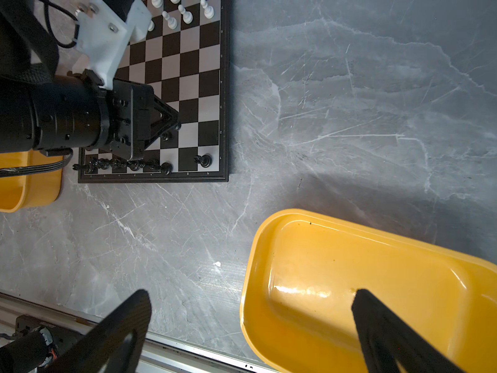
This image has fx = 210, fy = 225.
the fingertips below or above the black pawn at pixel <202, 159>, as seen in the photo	below
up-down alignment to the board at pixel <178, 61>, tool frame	up 9.7 centimeters
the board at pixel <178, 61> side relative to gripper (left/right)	left
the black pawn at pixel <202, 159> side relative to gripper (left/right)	left
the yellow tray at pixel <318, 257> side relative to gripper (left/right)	right
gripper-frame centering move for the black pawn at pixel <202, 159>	left 6.6 centimeters, down 2.3 centimeters
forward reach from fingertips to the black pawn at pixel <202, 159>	22.0 centimeters
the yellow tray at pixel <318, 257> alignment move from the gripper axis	right 9.2 centimeters, down 12.0 centimeters
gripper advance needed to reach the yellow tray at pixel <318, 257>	14.0 centimeters
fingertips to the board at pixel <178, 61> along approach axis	32.3 centimeters
